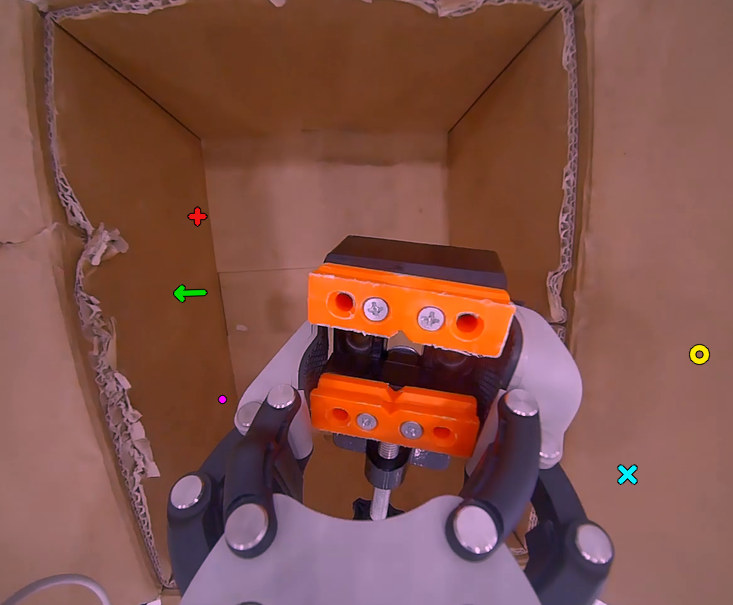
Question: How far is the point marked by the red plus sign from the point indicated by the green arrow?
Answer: 0.076 m

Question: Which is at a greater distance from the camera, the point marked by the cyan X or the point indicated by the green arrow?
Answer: the point indicated by the green arrow

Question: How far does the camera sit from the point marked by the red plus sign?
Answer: 0.255 m

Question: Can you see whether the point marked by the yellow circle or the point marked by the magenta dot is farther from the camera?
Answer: the point marked by the magenta dot

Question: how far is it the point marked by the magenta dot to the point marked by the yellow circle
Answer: 0.313 m

